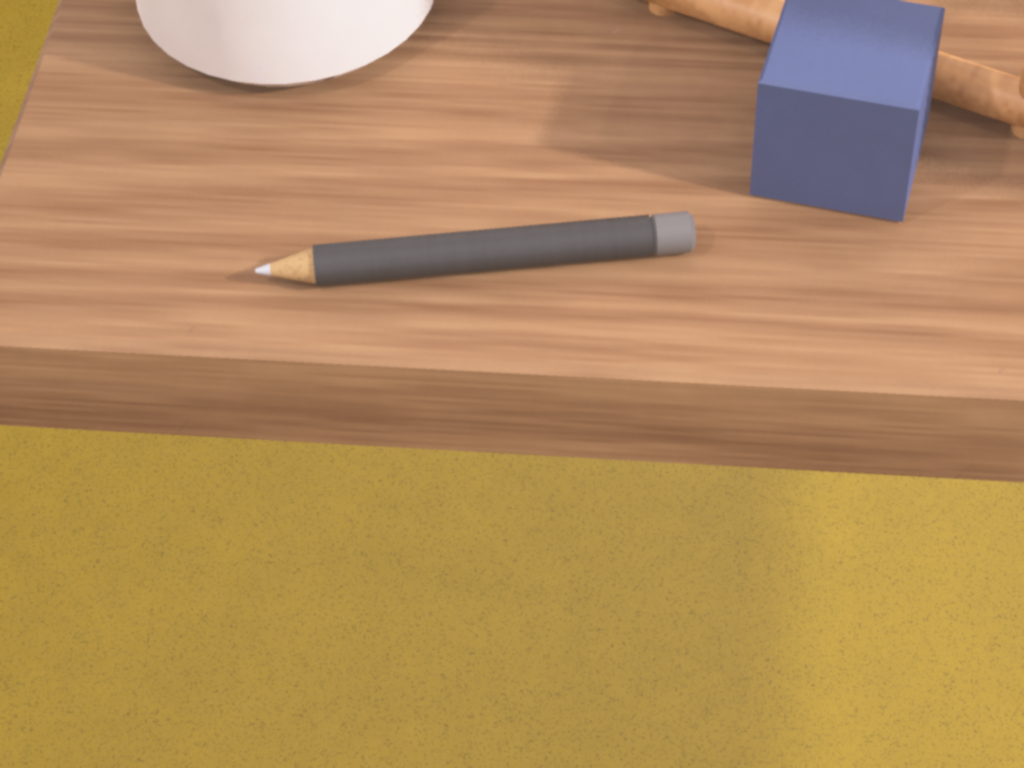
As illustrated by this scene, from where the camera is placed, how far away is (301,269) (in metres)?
0.461

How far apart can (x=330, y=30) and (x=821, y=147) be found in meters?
0.113

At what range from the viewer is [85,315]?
463 mm

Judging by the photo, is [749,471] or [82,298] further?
[749,471]

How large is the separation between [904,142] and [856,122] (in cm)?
1.1

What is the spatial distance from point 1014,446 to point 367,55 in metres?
0.169

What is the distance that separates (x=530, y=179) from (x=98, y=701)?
38.18 inches

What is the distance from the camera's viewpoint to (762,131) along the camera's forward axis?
1.528ft

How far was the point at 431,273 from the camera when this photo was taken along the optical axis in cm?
46.4

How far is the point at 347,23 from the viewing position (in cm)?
49.3

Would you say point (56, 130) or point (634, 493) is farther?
point (634, 493)

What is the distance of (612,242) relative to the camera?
0.463 m

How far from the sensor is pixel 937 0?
52.3 cm

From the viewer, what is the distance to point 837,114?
1.498 ft

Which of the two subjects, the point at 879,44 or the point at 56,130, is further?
the point at 56,130

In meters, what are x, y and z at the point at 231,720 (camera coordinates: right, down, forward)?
(-0.174, 0.209, 1.375)

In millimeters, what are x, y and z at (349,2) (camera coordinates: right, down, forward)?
(-36, -84, 489)
